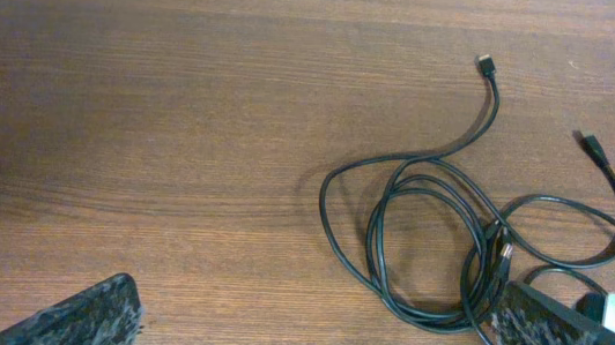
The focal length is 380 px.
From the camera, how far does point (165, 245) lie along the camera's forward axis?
362mm

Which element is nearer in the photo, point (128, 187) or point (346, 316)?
point (346, 316)

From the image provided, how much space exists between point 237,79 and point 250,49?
46 mm

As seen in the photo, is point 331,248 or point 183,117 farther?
point 183,117

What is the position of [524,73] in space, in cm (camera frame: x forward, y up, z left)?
(45.5, 12.5, -27.4)

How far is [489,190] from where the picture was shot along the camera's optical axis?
39.2 centimetres

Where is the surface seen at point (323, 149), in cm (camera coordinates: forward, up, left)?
(40.6, 2.5, -1.7)

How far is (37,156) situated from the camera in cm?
39.4

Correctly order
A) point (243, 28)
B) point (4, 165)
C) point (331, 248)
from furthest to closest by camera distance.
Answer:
point (243, 28) → point (4, 165) → point (331, 248)

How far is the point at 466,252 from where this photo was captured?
0.365 m

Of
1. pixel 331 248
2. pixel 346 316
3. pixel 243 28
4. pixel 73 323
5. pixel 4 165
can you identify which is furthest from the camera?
pixel 243 28

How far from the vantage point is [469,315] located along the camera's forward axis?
33.1cm

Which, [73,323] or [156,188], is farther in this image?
[156,188]

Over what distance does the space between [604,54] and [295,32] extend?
0.410 meters

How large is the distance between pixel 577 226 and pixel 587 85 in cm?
19.5

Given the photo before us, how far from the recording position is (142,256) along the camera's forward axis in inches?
14.05

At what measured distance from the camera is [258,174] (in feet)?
1.288

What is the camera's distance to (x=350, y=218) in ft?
1.234

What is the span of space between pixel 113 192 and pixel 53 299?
10.6 cm

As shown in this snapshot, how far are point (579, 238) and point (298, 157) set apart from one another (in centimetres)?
30.5

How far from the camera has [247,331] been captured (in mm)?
334

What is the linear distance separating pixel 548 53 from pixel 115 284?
554mm

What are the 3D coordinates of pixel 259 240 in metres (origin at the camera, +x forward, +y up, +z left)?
(0.366, -0.066, 0.046)
